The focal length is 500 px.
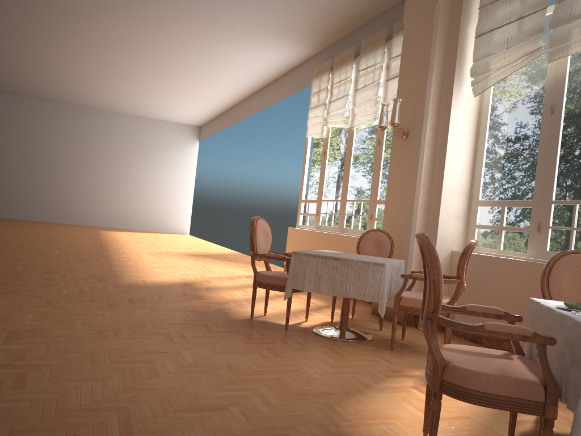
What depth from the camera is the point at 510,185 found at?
4.55m

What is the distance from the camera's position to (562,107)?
4.12 metres

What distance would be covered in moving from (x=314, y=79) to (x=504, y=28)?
15.1ft

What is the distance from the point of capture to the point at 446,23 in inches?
198

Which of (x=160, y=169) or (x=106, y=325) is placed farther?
(x=160, y=169)

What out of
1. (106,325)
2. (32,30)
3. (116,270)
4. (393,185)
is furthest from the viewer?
(32,30)

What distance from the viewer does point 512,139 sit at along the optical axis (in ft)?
15.1

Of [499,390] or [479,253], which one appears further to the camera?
[479,253]

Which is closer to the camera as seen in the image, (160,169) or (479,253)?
(479,253)

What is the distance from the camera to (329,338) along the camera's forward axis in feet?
13.4

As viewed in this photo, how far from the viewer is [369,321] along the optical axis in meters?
5.05

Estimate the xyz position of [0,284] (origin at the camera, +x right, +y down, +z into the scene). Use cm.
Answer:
(-284, 59, 492)

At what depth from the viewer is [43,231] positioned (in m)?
12.3

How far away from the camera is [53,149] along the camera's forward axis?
54.9 feet

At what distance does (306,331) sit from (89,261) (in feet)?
14.7

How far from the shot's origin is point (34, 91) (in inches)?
605

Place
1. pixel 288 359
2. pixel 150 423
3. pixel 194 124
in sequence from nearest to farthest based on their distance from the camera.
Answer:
pixel 150 423 → pixel 288 359 → pixel 194 124

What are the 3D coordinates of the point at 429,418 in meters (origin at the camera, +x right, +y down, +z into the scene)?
(0.63, 0.88, 2.28)

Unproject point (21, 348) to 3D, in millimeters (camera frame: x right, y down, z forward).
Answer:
(-1585, 736, 2969)

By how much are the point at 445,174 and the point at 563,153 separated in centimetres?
107

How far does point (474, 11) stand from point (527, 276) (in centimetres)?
265

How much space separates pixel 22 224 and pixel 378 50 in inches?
462

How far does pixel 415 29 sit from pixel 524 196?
2146 mm
